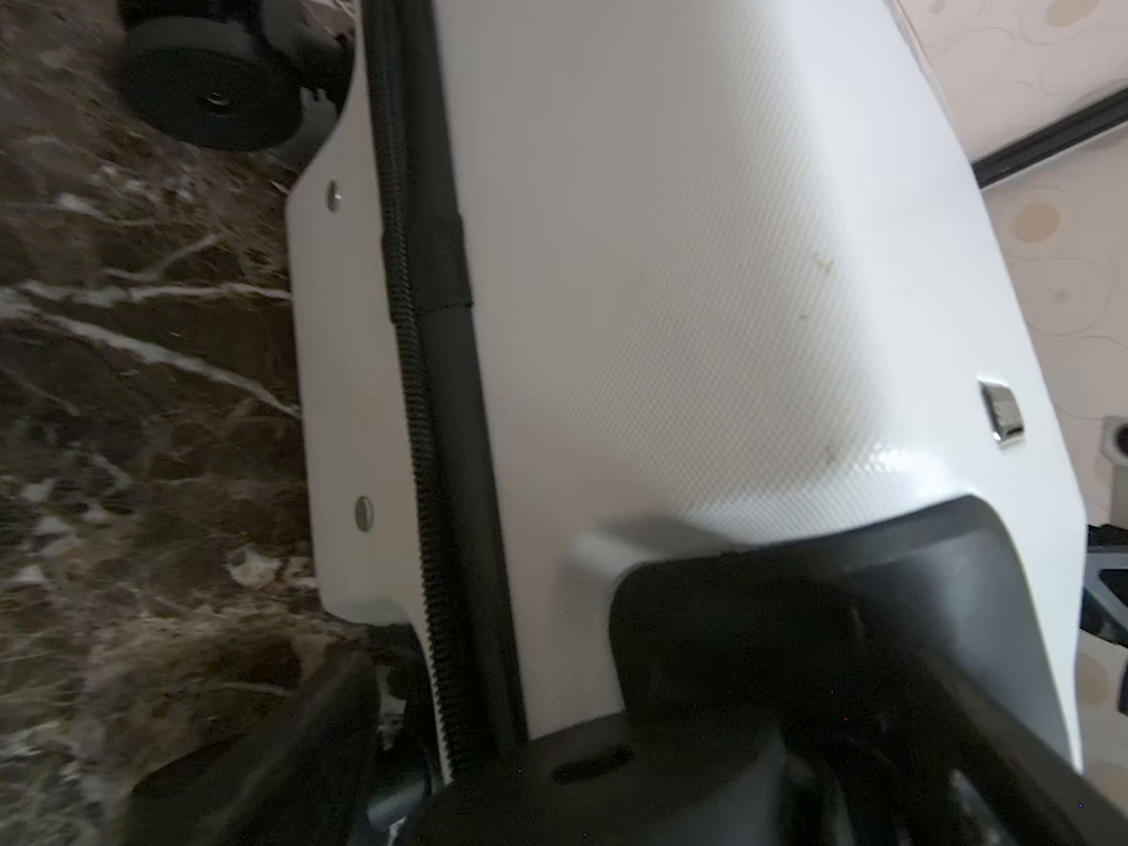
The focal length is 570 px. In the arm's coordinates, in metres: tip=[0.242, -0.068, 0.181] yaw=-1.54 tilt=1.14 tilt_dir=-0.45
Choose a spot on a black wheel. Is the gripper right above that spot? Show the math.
Black wheel: at (209, 84)
Going straight down, the gripper lands at: (573, 680)
Error right in the image: about -0.087 m
Error up in the image: about 0.172 m
Image right, in the arm's axes = (cos(yaw), sin(yaw)) = (cos(-1.54), sin(-1.54)) = (0.031, -1.000)
Image up, in the arm's axes = (-sin(yaw), cos(yaw)) = (1.000, 0.031)
Move = error right * image right + error up * image up = -0.087 * (0.031, -1.000) + 0.172 * (1.000, 0.031) = (0.169, 0.092) m
Target = tip + move = (0.242, -0.068) + (0.169, 0.092) = (0.411, 0.024) m
Length of the move = sqrt(0.169^2 + 0.092^2) = 0.192 m
Lined up (within 0.02 m)? 0.192 >= 0.02, so no
